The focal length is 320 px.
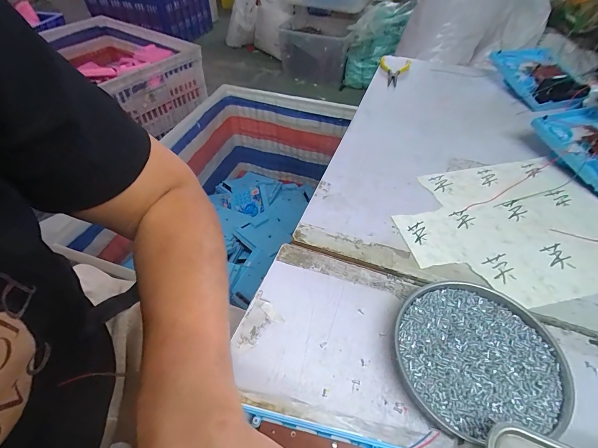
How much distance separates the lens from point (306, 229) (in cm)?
38.2

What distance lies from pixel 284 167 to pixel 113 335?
3.582 feet

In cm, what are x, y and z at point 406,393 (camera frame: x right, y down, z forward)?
(9.2, 14.4, 27.2)

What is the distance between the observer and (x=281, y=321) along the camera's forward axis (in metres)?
0.315

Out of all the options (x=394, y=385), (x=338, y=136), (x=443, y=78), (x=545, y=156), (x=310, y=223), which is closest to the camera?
(x=394, y=385)

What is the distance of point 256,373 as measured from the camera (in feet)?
0.925

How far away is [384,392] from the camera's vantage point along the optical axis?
27.4 centimetres

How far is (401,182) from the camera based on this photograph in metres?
0.442

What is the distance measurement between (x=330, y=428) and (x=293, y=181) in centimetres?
122.1

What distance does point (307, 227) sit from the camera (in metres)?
0.384

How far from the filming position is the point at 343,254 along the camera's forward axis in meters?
0.361

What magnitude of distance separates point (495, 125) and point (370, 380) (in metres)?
0.476

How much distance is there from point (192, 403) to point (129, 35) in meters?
2.068

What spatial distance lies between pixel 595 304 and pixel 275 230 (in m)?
0.783

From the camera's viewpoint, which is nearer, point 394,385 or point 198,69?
point 394,385

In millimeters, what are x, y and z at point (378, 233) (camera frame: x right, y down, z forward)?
(95, 12, 379)

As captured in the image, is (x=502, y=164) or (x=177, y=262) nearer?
(x=177, y=262)

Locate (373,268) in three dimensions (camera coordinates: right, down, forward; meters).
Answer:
(0.083, 0.049, 0.353)

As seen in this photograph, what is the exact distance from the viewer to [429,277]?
338 millimetres

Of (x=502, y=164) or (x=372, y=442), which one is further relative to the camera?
(x=502, y=164)

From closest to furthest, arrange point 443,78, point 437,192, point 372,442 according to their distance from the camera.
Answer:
point 372,442 → point 437,192 → point 443,78

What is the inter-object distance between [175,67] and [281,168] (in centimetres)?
69.6

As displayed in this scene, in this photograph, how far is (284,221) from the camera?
40.89 inches
